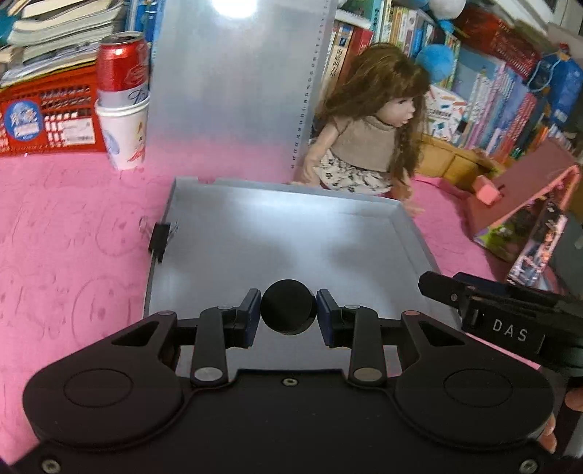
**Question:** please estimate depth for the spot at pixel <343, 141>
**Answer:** 372 millimetres

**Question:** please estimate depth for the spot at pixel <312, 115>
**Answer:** 342 millimetres

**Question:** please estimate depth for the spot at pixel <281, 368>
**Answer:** 204 millimetres

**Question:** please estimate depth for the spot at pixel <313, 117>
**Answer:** 366 millimetres

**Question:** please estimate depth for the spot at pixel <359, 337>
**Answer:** 77 millimetres

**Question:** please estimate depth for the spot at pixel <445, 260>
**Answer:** 355 millimetres

